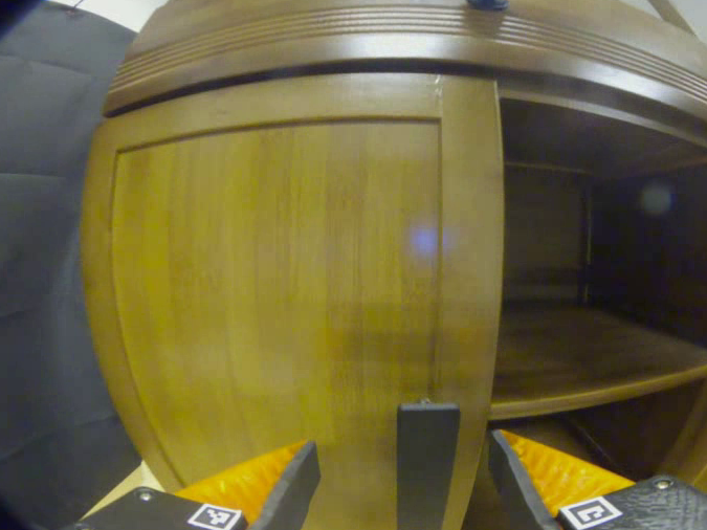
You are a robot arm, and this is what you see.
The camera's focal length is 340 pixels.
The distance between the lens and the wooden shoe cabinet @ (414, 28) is eighteen centimetres.
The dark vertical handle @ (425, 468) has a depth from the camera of seventeen centimetres.
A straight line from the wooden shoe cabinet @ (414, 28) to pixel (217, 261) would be twenty-three centimetres long.
